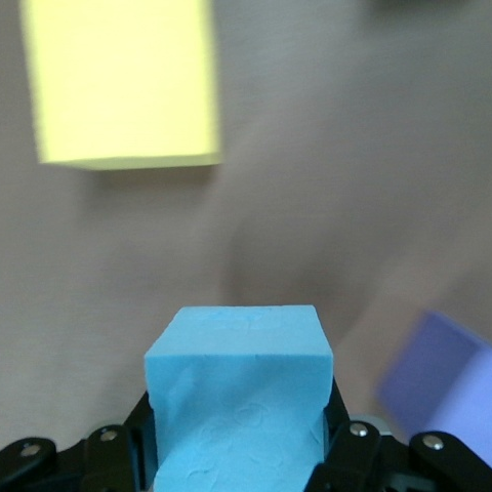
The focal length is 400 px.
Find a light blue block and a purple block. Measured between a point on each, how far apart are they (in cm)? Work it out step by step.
Light blue block: at (241, 376), depth ≈ 12.2 cm
Purple block: at (450, 383), depth ≈ 19.1 cm
Gap in the image plane ≈ 10.0 cm
Depth gap = 19.1 - 12.2 = 6.9 cm
Straight-line distance = √(gap in the image plane² + depth gap²) = √(10.0² + 6.9²) = 12.1 cm
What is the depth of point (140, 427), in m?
0.119
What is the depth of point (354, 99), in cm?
20.9
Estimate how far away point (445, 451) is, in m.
0.101
